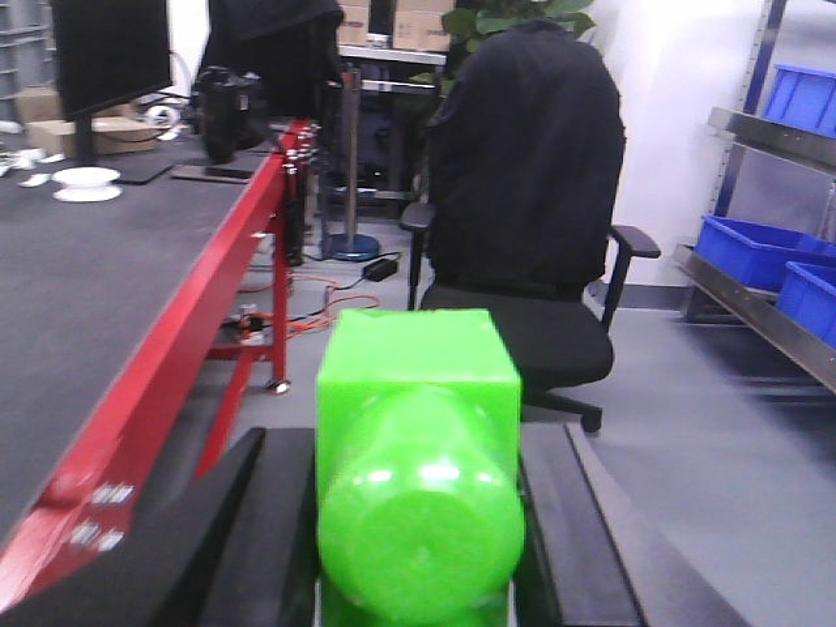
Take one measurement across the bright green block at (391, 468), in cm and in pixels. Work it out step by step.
Physical size ≈ 3.0 cm
Edges: (315, 468), (519, 468)
Size in the image = 519 - 315 = 204 px
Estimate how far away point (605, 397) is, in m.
2.129
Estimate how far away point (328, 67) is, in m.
2.009
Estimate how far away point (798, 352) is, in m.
1.904
